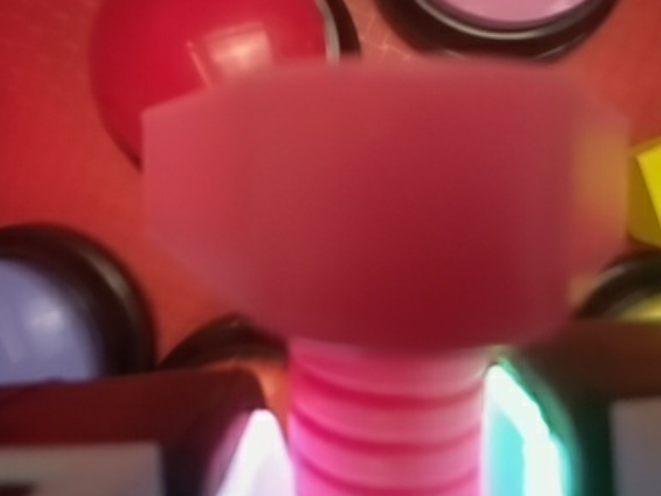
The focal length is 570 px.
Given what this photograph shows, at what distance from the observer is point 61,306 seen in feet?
0.61

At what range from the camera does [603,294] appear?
17.3 cm

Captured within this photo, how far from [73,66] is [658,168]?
0.20m

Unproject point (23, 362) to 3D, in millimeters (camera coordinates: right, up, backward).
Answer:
(-99, -37, -190)

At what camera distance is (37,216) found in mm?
213

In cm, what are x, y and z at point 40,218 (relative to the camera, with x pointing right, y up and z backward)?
(-10.6, 1.1, -21.3)

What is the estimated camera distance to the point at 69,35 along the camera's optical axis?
0.20 metres

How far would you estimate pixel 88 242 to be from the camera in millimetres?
205

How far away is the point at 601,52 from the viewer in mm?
181

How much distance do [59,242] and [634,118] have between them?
0.20 m

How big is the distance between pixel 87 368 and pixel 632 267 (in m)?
0.18

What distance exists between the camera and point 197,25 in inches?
6.39

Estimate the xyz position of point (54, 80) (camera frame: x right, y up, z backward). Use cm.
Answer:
(-10.0, 6.0, -20.6)

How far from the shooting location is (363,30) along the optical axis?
0.19 m

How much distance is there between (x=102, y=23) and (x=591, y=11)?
0.487 feet

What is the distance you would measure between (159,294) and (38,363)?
0.04 metres

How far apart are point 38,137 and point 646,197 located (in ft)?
0.69

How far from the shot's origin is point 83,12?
0.661 feet
